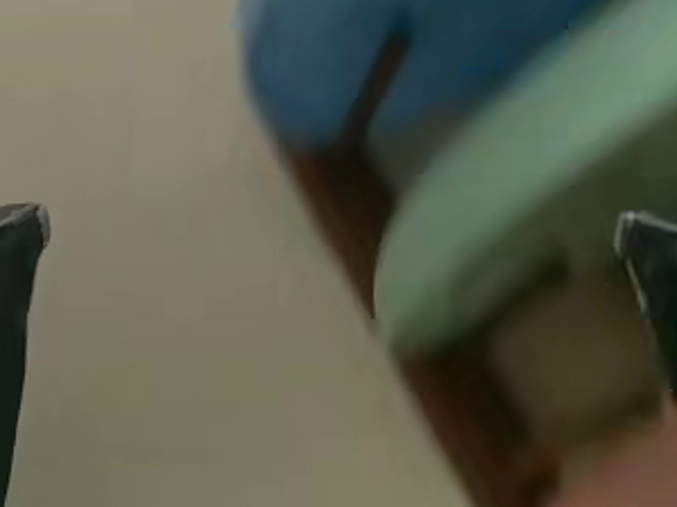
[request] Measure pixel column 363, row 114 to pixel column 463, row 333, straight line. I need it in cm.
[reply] about 7.6 centimeters
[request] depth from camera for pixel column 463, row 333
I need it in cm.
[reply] about 27.7 centimeters
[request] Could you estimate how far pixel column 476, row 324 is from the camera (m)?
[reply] about 0.280 meters
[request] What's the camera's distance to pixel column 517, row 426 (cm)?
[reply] about 28.3 centimeters
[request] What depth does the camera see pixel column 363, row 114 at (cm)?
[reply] about 29.0 centimeters
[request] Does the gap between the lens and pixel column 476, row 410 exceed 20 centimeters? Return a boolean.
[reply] true
